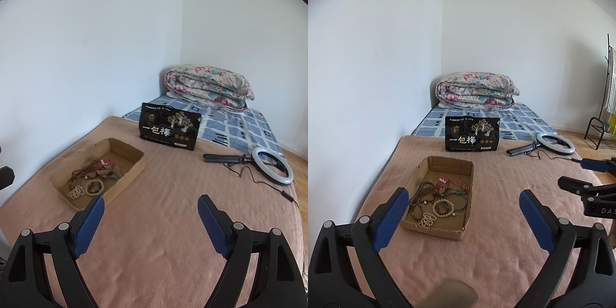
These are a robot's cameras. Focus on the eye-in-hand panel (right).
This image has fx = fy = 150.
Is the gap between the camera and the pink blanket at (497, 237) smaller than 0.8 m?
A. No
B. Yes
B
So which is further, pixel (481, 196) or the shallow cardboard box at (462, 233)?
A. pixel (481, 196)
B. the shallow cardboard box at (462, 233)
A
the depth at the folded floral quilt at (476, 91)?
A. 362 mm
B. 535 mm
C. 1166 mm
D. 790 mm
C
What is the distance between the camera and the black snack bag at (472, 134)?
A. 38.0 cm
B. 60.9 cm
B
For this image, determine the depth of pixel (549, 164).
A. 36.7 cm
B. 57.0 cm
B
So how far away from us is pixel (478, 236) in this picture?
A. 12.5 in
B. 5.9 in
A
